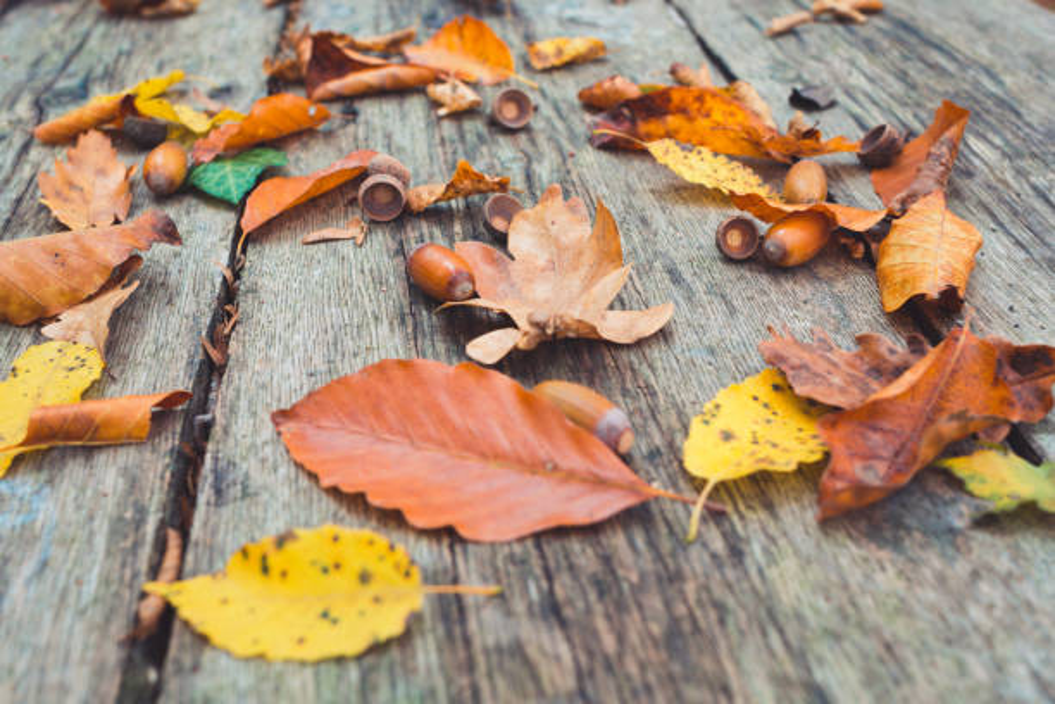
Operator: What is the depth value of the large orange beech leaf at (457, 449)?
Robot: approx. 22.0 cm
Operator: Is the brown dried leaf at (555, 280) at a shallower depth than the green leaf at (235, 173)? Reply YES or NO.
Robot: YES
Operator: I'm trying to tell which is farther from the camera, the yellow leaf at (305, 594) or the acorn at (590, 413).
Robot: the acorn
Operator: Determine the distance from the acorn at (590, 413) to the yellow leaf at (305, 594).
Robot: approx. 7.8 cm
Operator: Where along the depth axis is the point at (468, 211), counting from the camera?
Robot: approx. 32.1 cm
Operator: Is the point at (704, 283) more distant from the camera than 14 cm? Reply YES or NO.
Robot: YES
